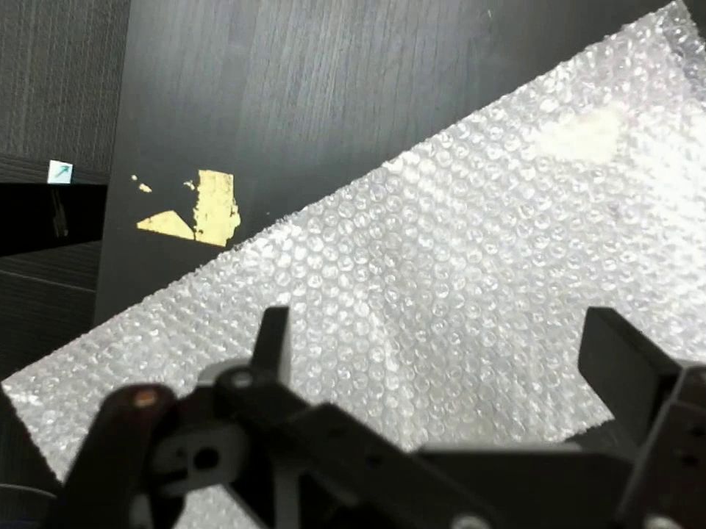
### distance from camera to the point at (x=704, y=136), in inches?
Roughly 13.4 inches

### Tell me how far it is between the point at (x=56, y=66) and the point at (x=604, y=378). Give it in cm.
Roughly 143.4 centimetres

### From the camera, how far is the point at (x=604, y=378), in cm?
Roughly 14.9 centimetres

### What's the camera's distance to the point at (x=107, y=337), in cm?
Roughly 37.4 centimetres

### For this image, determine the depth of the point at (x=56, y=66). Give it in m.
Roughly 1.252 metres

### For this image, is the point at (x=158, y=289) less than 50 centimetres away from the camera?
Yes

